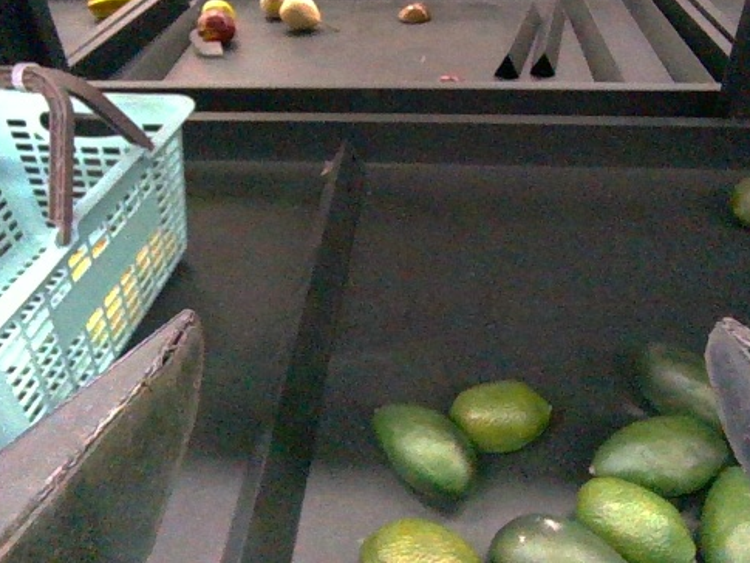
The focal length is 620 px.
Query: Would moving the gripper 10 centimeters in its pointing direction leave it still before the lemon at pixel column 501, row 415? Return a boolean.
Result: true
Query: The lemon at pixel column 501, row 415: lateral and vertical shift needed to align the TCP (cm)?
Result: right by 7.2 centimeters, then down by 34.2 centimeters
Query: Horizontal alignment with the basket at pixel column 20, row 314 requires moving which way, left or right?
Result: left
Query: what's the forward distance to the basket from the fingertips along the gripper's pointing direction
Measure in cm.
Result: approximately 25.0 centimeters
